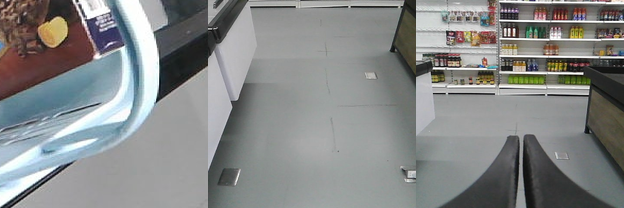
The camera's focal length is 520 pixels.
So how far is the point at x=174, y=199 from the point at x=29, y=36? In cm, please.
174
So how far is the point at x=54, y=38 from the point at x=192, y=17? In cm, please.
46
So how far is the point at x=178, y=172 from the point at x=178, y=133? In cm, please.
17
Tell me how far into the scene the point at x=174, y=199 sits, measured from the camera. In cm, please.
200
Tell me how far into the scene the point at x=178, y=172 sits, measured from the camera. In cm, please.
207
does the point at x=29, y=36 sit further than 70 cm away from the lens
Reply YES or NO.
NO
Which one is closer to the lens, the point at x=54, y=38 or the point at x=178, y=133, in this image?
point at x=54, y=38
